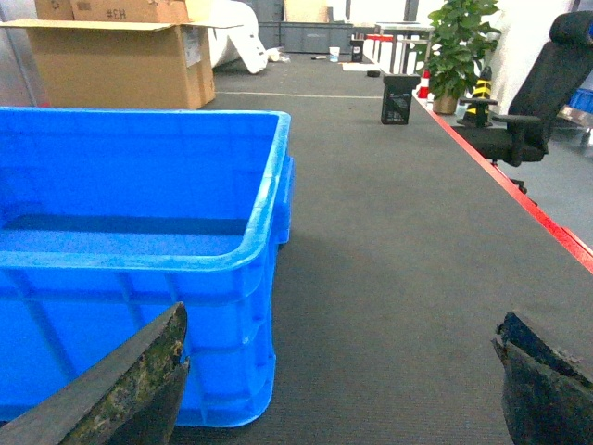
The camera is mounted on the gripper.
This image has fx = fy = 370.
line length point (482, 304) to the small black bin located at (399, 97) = 76cm.
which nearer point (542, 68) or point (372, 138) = Point (372, 138).
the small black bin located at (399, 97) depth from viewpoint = 104cm.
